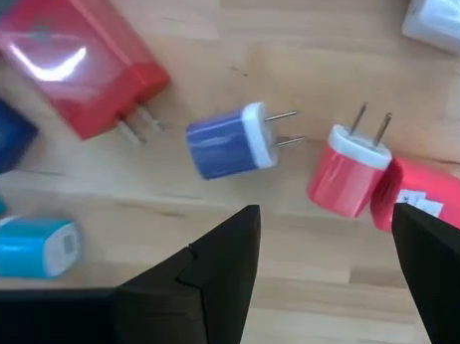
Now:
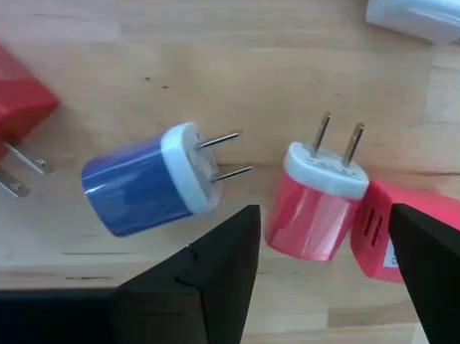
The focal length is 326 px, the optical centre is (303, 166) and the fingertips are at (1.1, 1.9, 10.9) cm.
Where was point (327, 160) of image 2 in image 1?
[360, 139]
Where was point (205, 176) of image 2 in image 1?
[269, 142]
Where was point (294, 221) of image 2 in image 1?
[331, 181]
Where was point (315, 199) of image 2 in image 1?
[348, 166]
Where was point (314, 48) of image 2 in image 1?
[359, 52]
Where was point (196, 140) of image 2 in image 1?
[265, 115]
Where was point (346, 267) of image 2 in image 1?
[369, 230]
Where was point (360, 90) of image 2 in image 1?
[393, 88]
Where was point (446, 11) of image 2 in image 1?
out of view
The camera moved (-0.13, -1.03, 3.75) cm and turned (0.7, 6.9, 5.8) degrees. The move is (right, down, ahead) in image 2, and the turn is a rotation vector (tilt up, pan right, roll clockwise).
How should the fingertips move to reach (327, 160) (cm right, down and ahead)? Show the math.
Match in image 1: (360, 139)
Lens distortion: small
Corrected for the turn = (360, 139) rotated by (-0.7, -6.9, -5.8) degrees = (317, 140)
Disparity in y = 140 - 160 = -20 px
Pixels from centre = 140 - 166 = -26 px
Depth = (focal length * move down - pixels from centre * move ahead) / disparity = (326 * (-1.03) - (-26) * 3.75) / (-20) = (-335.78 - (-97.5)) / (-20) = -238.28 / (-20) = 11.9 cm
Right of the camera = (x - centre x) * depth / focal length = (327 - 303) * 11.9 / 326 = 0.9 cm
Down from the camera = (y - centre y) * depth / focal length = (160 - 166) * 11.9 / 326 = -0.2 cm
Offset = (right, down, depth) - fingertips = (0.9, -0.2, 11.9) - (1.1, 1.9, 10.9) = (-0.2, -2.1, 1.0) cm
Between the fingers? no
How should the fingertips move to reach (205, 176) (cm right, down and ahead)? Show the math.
Match in image 1: (269, 142)
Lens distortion: small
Corrected for the turn = (269, 142) rotated by (-0.7, -6.9, -5.8) degrees = (227, 151)
Disparity in y = 151 - 176 = -25 px
Pixels from centre = 151 - 166 = -15 px
Depth = (focal length * move down - pixels from centre * move ahead) / disparity = (326 * (-1.03) - (-15) * 3.75) / (-25) = (-335.78 - (-56.25)) / (-25) = -279.53 / (-25) = 11.2 cm
Right of the camera = (x - centre x) * depth / focal length = (205 - 303) * 11.2 / 326 = -3.4 cm
Down from the camera = (y - centre y) * depth / focal length = (176 - 166) * 11.2 / 326 = 0.3 cm
Offset = (right, down, depth) - fingertips = (-3.4, 0.3, 11.2) - (1.1, 1.9, 10.9) = (-4.5, -1.6, 0.3) cm
Between the fingers? maybe
